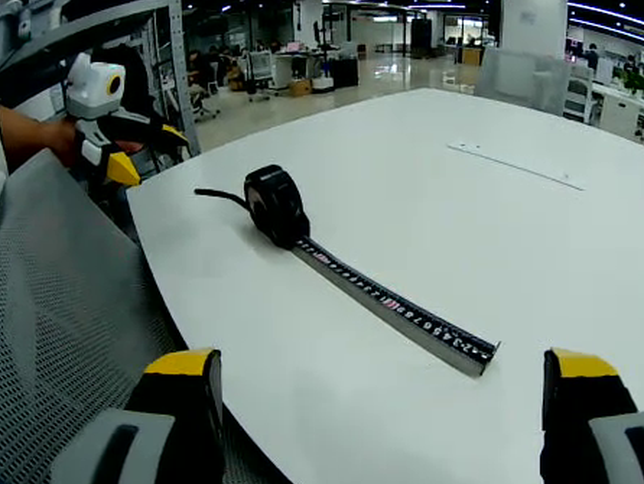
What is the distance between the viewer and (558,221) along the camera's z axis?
33.8 cm

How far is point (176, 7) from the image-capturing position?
766 mm

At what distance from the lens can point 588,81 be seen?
153.7cm

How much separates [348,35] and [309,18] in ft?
3.023

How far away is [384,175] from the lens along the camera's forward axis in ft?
1.614

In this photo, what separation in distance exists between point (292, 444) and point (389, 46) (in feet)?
20.487

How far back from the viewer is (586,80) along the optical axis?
5.055 feet

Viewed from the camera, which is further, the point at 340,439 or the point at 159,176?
the point at 159,176

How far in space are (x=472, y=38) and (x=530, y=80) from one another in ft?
16.289

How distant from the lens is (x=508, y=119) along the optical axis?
0.737 metres

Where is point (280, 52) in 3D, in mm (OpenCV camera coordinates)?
(-839, -3223, 4576)

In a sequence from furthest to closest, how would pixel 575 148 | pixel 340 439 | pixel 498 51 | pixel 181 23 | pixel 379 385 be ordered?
pixel 498 51 → pixel 181 23 → pixel 575 148 → pixel 379 385 → pixel 340 439

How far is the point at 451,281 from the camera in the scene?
0.961ft

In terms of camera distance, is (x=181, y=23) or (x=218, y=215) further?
(x=181, y=23)

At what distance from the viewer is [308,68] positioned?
4.545 meters

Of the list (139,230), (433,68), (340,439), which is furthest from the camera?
(433,68)

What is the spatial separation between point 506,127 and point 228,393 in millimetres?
838

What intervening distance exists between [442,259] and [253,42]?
6.518 m

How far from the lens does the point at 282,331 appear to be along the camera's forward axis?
0.273 m

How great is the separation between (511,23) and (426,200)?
18.419 ft

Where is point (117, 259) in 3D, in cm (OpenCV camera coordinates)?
(-25.8, 2.8, 32.2)

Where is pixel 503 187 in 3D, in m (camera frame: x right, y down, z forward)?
(0.290, -0.085, 0.426)
